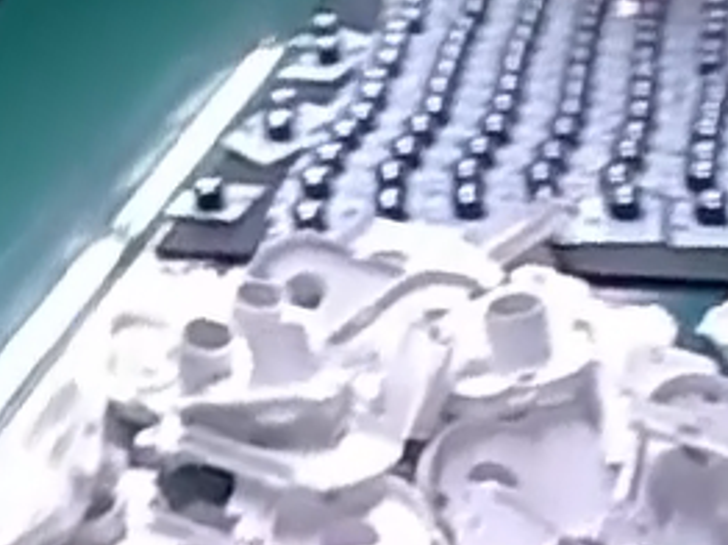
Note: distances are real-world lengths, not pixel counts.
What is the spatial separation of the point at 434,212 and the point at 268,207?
9.5 cm

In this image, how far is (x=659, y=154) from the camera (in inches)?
35.86

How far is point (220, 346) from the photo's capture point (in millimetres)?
694

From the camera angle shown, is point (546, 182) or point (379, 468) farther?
point (546, 182)

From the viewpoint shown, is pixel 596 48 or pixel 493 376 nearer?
pixel 493 376

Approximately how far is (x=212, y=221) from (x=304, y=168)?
6.3 centimetres

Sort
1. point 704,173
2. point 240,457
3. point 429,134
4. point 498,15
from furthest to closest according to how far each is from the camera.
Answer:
1. point 498,15
2. point 429,134
3. point 704,173
4. point 240,457

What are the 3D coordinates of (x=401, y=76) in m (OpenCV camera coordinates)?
(0.025, -0.126, 1.031)

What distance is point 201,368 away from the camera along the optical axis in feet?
2.266

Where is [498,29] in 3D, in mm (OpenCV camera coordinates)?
(92, -165, 1086)

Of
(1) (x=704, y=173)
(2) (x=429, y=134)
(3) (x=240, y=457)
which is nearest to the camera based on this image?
(3) (x=240, y=457)

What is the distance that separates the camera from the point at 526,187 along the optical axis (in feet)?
2.908

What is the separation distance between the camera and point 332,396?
64.1 centimetres

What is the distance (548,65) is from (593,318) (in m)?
0.324

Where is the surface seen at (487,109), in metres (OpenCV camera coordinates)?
(0.075, -0.098, 0.963)

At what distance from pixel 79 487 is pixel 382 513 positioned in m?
0.117

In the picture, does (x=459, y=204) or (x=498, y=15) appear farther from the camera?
(x=498, y=15)

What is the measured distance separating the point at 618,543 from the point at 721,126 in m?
0.416

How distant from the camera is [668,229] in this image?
85.3 centimetres

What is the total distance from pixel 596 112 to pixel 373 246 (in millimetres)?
216

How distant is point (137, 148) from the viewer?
1454 mm

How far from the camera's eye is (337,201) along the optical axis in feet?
2.935

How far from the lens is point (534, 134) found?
36.45 inches
